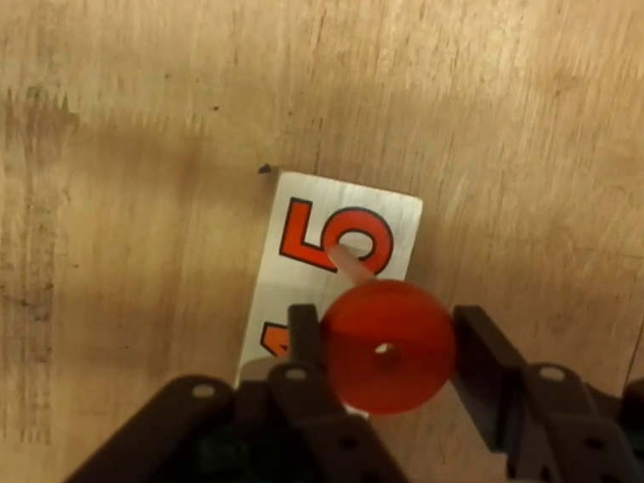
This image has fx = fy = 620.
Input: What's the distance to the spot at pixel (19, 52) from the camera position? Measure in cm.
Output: 20.8
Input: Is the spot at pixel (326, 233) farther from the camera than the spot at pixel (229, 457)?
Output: Yes
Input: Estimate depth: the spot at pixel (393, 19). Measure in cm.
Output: 22.4
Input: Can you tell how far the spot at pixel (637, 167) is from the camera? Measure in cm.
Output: 24.8
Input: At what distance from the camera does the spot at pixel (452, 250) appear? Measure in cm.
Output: 24.5
